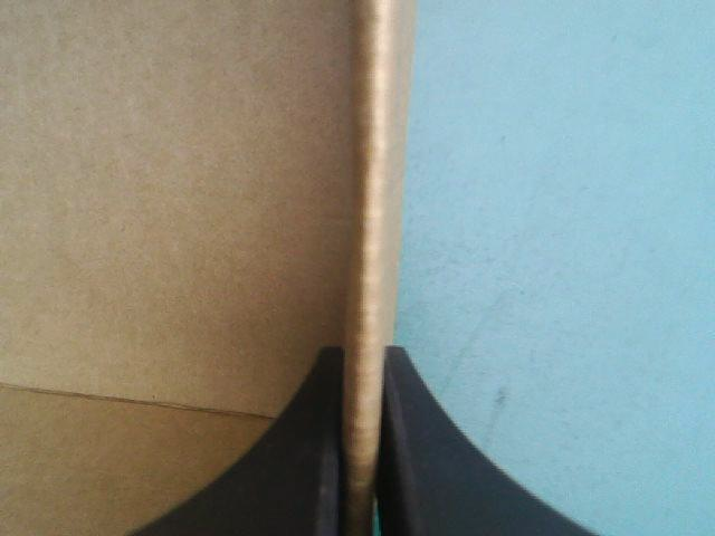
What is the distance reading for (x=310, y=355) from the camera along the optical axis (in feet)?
0.59

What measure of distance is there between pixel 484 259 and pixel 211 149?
7.50 inches

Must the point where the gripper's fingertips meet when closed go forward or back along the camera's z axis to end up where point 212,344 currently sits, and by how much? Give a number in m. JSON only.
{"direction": "forward", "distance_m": 0.057}

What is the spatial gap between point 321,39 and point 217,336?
0.10 m

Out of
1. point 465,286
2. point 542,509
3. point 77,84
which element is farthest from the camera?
point 465,286

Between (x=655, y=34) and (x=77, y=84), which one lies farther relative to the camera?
(x=655, y=34)

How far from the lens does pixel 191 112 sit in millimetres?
164

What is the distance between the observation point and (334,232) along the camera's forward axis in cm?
16.9

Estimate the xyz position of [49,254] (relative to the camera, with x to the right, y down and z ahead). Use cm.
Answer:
(-9.7, 0.4, 17.7)

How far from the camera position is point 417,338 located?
0.31 metres

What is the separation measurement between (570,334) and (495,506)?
269 millimetres

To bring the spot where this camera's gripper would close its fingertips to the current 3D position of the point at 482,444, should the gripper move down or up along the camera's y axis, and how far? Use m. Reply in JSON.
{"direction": "down", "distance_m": 0.080}

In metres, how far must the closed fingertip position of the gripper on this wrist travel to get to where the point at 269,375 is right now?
0.07

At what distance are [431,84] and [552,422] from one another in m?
0.20

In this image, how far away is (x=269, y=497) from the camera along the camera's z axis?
0.07m

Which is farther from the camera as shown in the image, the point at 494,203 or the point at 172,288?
the point at 494,203

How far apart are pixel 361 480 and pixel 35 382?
0.14 meters

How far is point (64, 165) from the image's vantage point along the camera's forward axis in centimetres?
17.0

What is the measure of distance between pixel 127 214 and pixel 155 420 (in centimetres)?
6.8

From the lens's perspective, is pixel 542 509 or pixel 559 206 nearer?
pixel 542 509

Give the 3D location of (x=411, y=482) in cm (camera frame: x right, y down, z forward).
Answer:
(0.7, 3.1, 7.1)

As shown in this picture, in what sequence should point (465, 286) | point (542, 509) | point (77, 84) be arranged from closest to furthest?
1. point (542, 509)
2. point (77, 84)
3. point (465, 286)

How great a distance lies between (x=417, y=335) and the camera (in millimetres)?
309

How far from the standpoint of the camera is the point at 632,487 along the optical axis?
309 millimetres

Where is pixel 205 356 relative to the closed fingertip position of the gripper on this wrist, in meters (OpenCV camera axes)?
(-0.051, 0.005, 0.059)

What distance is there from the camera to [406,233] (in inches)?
12.26

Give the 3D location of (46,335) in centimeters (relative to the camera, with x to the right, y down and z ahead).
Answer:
(-10.2, 3.1, 18.4)
